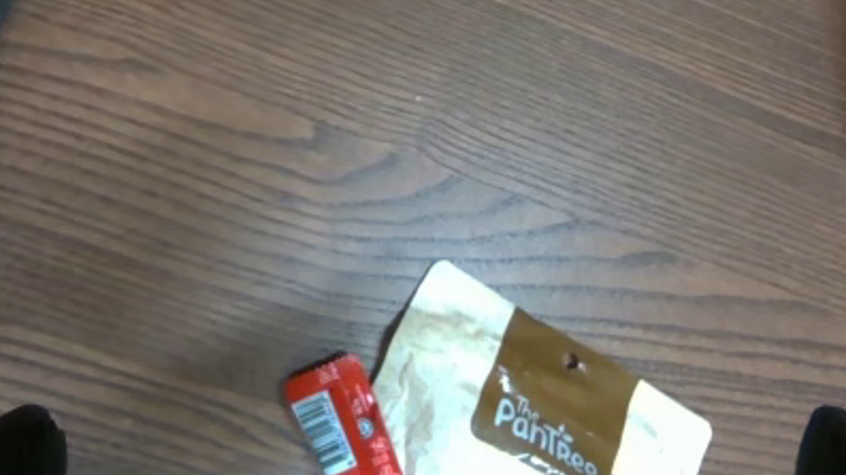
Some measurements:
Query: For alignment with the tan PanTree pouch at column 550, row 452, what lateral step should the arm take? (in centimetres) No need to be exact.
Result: right by 6
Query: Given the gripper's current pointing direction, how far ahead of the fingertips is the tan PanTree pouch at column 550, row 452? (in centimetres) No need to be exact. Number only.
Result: 15
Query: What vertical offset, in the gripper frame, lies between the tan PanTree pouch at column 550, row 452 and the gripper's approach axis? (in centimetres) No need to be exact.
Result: down by 15
